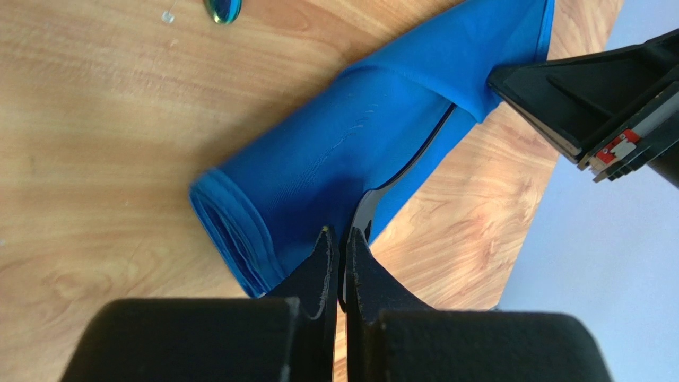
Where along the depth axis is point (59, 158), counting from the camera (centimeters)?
9.2 cm
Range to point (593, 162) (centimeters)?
19.6 cm
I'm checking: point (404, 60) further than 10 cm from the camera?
yes
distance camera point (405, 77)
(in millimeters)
165 mm
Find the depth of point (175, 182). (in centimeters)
11.7 cm
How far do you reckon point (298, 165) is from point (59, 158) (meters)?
0.073 m
